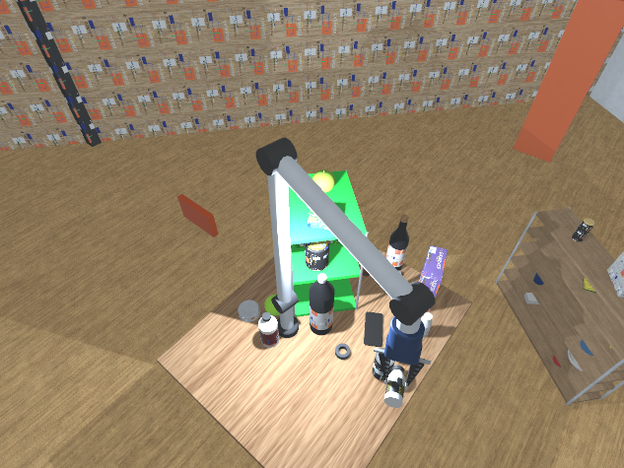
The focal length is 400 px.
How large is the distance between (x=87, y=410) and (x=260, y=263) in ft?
4.39

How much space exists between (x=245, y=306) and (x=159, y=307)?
1318 mm

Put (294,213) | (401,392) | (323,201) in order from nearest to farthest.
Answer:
1. (323,201)
2. (401,392)
3. (294,213)

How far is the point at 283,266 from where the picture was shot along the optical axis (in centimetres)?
118.9

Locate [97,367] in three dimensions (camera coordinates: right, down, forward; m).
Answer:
(-1.268, 0.791, 2.336)

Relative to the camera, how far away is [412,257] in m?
2.89

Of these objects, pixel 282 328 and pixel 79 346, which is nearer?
pixel 282 328

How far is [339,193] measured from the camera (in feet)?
4.52

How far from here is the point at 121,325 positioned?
2.53m

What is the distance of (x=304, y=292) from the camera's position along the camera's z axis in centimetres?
161.9

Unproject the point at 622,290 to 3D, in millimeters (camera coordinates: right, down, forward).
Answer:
(1432, 259, 1827)

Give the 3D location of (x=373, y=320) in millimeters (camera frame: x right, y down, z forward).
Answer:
(237, 336, 1535)

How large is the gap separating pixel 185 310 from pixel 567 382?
91.60 inches

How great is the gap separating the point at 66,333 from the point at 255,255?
4.249 ft

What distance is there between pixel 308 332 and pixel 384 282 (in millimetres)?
758

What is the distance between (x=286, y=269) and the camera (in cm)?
120.5

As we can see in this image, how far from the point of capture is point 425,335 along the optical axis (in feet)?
4.87

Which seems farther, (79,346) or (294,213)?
(79,346)

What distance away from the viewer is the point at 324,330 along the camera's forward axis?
147.9cm

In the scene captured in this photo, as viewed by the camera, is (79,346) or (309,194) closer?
(309,194)

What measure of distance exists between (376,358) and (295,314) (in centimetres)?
37.0

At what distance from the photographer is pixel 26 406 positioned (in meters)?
2.19

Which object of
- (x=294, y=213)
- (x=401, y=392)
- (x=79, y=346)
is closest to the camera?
(x=401, y=392)
